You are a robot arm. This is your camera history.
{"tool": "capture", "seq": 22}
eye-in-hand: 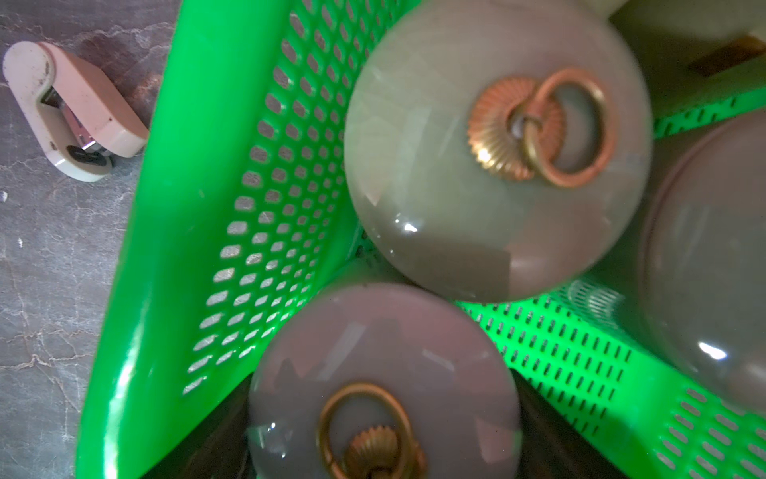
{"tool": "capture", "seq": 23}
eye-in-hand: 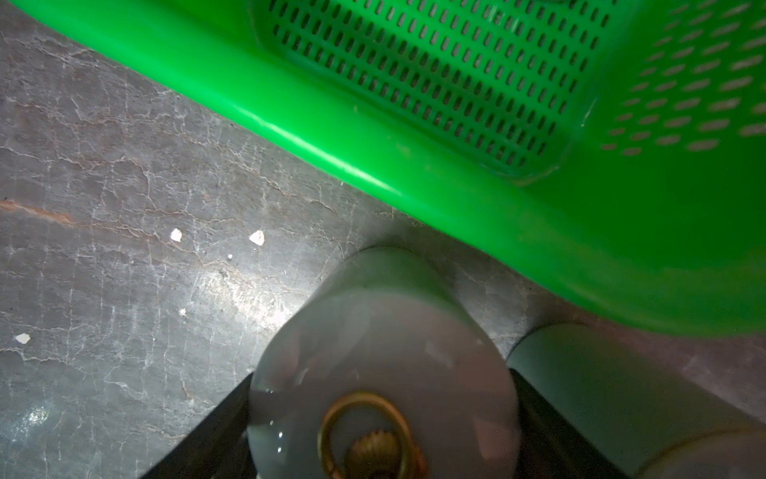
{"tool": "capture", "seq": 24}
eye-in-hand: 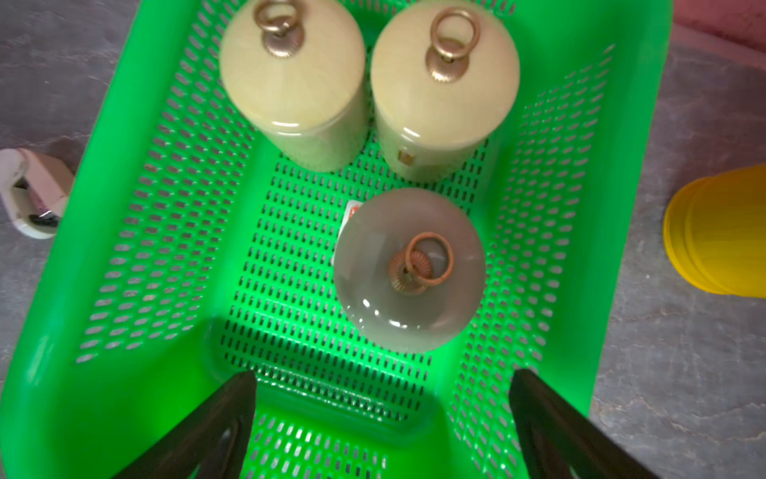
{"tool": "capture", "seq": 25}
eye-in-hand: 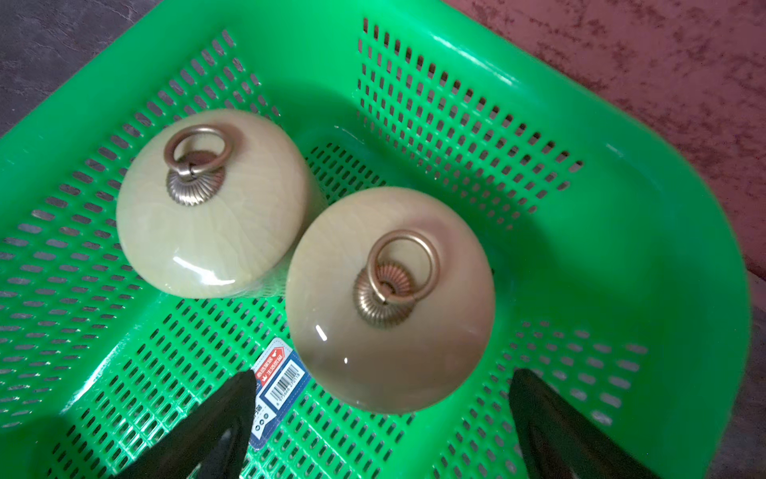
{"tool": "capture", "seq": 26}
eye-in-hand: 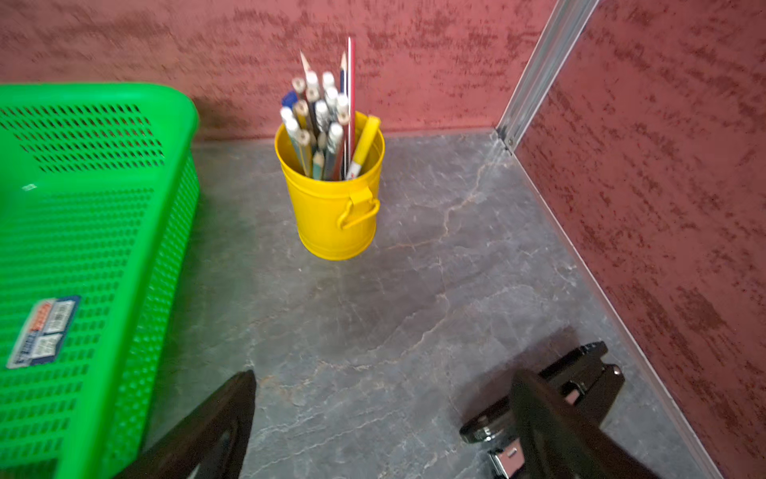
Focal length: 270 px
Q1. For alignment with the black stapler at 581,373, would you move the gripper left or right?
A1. right

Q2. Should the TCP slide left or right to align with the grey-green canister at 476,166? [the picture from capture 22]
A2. right

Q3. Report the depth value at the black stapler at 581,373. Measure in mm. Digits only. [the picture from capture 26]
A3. 229

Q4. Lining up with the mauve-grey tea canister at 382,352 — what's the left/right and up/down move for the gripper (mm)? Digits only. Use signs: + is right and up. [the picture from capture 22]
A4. (0, 34)

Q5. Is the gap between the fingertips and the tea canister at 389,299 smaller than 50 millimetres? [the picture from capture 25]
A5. Yes.

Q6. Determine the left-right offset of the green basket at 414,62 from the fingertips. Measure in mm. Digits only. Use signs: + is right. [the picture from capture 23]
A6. 19

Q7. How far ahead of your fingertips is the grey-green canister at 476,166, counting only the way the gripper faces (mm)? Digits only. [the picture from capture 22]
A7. 7

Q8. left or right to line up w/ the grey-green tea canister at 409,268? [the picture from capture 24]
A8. right

